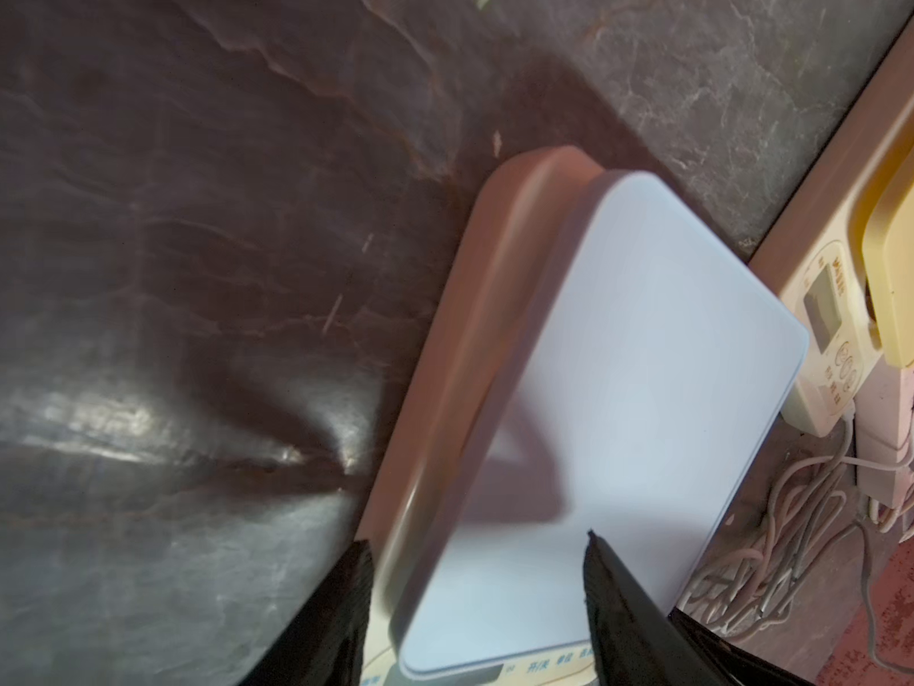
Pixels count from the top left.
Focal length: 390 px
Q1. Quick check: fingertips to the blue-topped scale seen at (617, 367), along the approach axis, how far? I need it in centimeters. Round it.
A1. Roughly 2 centimeters ahead of the tips.

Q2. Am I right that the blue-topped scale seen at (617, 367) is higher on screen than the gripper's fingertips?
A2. Yes.

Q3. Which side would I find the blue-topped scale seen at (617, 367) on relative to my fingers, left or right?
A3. I'd say right.

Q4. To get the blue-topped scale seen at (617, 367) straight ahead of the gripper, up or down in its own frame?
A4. It's up in the gripper's frame.

